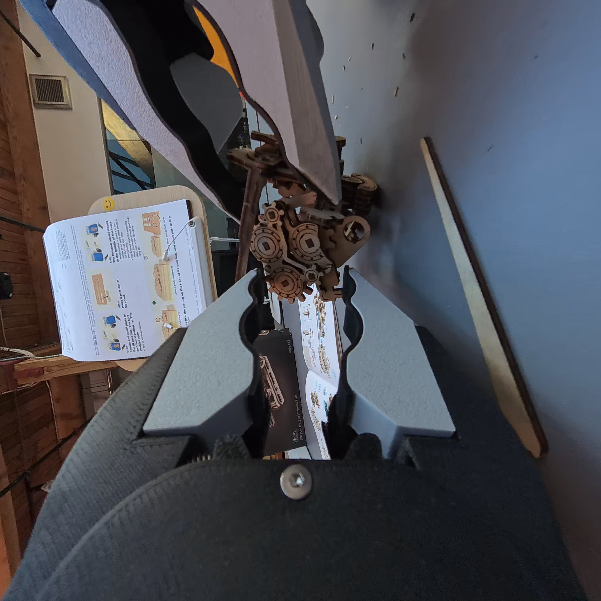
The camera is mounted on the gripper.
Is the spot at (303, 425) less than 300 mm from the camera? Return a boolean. false
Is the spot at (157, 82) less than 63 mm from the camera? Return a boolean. false
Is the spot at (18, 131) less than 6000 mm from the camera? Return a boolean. true
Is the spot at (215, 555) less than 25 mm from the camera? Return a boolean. false
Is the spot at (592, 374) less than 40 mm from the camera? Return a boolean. false
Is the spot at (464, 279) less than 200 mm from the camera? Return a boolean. true
